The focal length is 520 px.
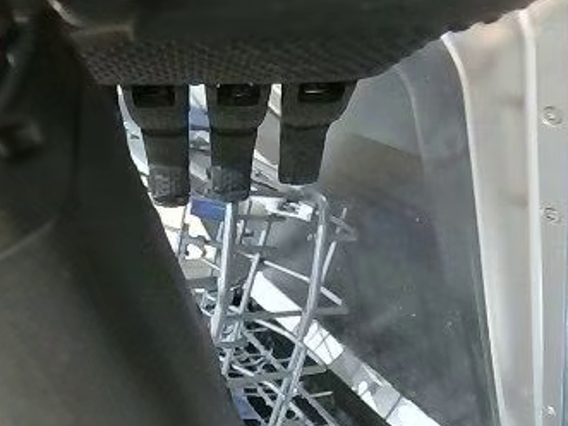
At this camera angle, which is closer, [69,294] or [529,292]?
[69,294]

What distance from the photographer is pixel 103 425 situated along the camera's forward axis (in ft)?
0.190

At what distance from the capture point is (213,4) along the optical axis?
2.32 inches

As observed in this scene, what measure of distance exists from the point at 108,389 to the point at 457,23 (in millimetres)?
62

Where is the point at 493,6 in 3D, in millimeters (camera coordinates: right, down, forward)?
(23, -23, 70)

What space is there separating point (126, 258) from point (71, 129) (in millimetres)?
15

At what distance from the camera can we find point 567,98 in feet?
0.739

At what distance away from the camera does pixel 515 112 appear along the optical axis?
0.232 m

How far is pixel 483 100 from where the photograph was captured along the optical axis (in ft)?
0.761

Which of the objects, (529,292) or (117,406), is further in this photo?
(529,292)

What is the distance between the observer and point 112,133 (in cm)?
5.6

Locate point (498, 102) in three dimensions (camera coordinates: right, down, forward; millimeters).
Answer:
(81, -41, 231)

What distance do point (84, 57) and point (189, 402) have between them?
0.046m

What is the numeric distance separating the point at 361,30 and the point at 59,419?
0.059 meters

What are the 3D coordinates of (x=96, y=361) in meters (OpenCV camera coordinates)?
(-0.021, 0.017, 0.055)

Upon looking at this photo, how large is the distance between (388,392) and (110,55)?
0.525 metres

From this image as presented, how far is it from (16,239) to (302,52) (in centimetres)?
4.6

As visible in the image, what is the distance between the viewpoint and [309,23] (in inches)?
2.64

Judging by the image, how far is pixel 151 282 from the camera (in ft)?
0.195

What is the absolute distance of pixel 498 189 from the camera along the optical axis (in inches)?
9.95
